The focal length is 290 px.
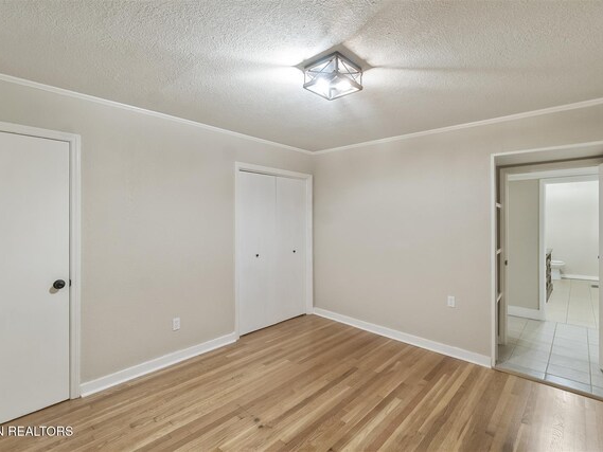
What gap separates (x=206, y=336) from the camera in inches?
130

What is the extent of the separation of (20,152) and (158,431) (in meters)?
2.25

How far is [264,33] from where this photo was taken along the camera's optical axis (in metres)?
1.59

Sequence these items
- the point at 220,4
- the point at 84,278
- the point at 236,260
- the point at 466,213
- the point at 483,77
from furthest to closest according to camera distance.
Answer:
1. the point at 236,260
2. the point at 466,213
3. the point at 84,278
4. the point at 483,77
5. the point at 220,4

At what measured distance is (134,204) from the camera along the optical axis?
277cm

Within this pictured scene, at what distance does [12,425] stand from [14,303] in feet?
2.82

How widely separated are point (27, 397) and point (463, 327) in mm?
3862

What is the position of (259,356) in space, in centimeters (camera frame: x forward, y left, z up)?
(316, 45, -141)

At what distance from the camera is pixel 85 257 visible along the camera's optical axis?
2506 mm

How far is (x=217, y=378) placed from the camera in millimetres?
2733

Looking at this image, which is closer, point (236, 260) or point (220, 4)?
point (220, 4)

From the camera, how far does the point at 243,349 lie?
3.32m

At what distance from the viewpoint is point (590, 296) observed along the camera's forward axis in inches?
209

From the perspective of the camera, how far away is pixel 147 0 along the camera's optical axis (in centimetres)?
140

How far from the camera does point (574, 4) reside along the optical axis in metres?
1.28

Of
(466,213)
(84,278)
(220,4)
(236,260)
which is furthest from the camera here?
(236,260)

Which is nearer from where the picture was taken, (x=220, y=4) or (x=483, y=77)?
(x=220, y=4)

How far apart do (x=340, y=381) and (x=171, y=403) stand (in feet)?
4.67

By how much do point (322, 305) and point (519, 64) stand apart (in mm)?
3660

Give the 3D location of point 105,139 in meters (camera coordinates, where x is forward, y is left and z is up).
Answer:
(2.60, 1.69, 0.75)

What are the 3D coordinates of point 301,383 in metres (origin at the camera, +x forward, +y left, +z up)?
(2.62, -0.01, -1.43)

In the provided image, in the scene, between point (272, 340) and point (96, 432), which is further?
point (272, 340)

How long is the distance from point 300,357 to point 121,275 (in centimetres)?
193
